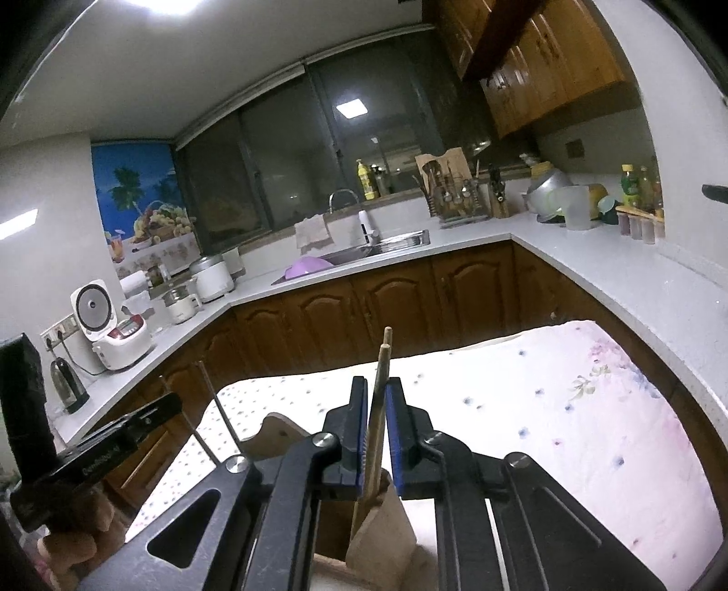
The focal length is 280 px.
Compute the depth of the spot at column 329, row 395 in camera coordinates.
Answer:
0.48 metres
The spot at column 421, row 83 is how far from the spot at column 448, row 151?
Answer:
0.63 metres
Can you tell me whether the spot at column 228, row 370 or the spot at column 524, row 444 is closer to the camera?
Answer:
the spot at column 524, row 444
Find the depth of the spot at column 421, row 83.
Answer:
1.35 metres
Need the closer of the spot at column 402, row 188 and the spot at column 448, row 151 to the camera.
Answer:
the spot at column 448, row 151
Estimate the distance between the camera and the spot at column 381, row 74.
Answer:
1.38 metres
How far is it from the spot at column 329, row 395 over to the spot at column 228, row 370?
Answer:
1.07 metres
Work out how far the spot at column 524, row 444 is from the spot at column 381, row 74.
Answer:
2.08 metres
